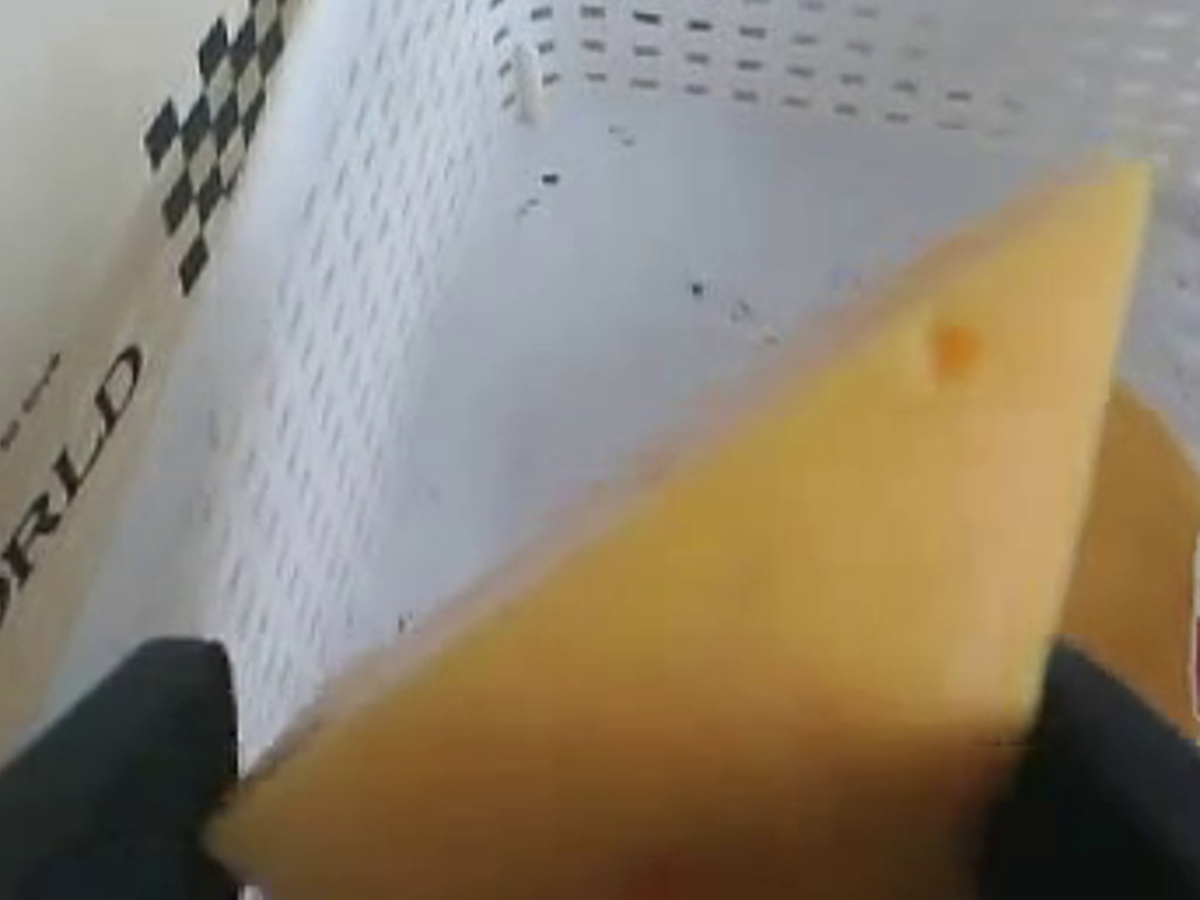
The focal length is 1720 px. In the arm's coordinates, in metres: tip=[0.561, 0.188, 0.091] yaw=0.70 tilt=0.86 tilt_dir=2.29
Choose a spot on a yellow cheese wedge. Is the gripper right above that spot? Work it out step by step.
Yellow cheese wedge: pixel (750, 702)
Going straight down, the gripper lands at: (625, 770)
Offset right in the image ≈ 0.008 m
Offset up in the image ≈ 0.000 m
Image right, in the arm's axes = (cos(yaw), sin(yaw)) = (cos(0.70), sin(0.70)) = (0.765, 0.644)
Image up, in the arm's axes = (-sin(yaw), cos(yaw)) = (-0.644, 0.765)
Move = offset right * image right + offset up * image up = 0.008 * (0.765, 0.644) + 0.000 * (-0.644, 0.765) = (0.006, 0.005) m
New position = tip + move = (0.561, 0.188) + (0.006, 0.005) = (0.567, 0.193) m
Length of the move = sqrt(0.006^2 + 0.005^2) = 0.008 m
Lined up (within 0.02 m)? 0.008 < 0.02, so yes
